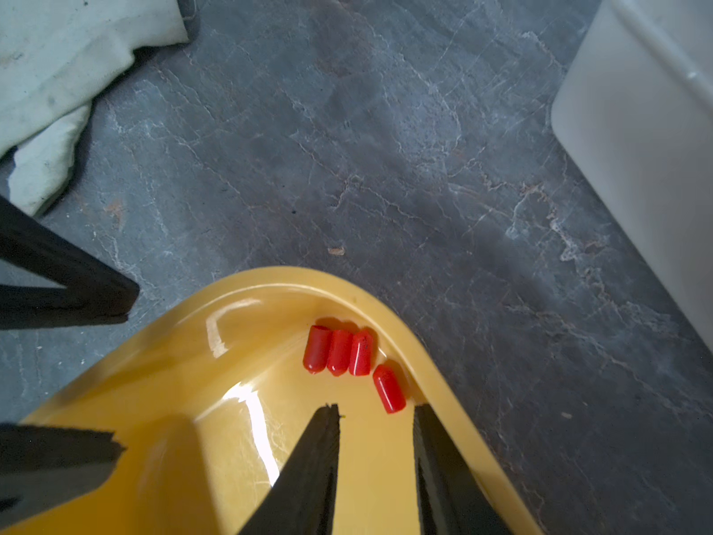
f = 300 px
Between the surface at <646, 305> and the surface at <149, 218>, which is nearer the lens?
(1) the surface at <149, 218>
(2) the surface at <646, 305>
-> 2
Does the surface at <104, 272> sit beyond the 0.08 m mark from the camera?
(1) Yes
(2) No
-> 1
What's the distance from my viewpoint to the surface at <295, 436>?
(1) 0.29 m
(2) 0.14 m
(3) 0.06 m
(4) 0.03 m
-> 2
